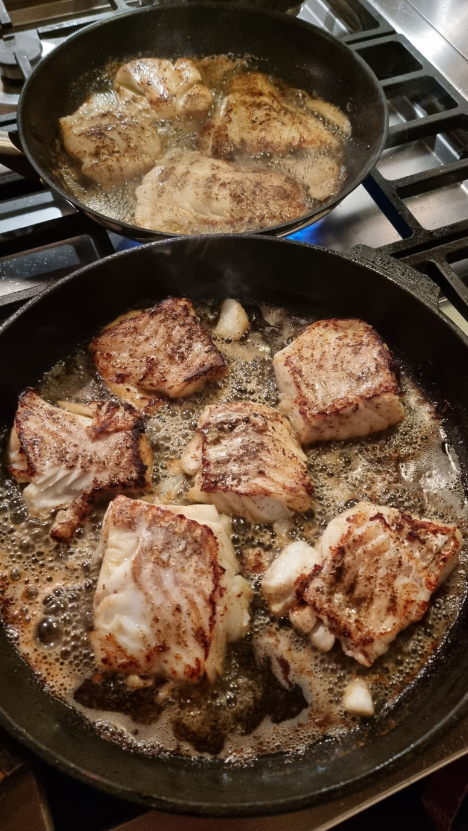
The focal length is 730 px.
**Question:** In the real world, how long is the seared fish fillet at (368, 577)? Use cm.
**Answer:** 10.4 centimetres

**Question:** How wide is the seared fish fillet at (368, 577) from the gripper's point of view? Use cm.
**Answer:** 7.2 centimetres

**Question:** How far from the pan interior at (195, 41) is the seared fish fillet at (368, 577)? Use cm.
**Answer:** 47.9 centimetres

**Question:** Given the black skillet handle at (398, 273) and the pan interior at (195, 41), return the one farther from the camera.
**Answer:** the pan interior

**Question:** What's the end-to-end length of the pan interior at (195, 41)? Use cm.
**Answer:** 28.3 centimetres

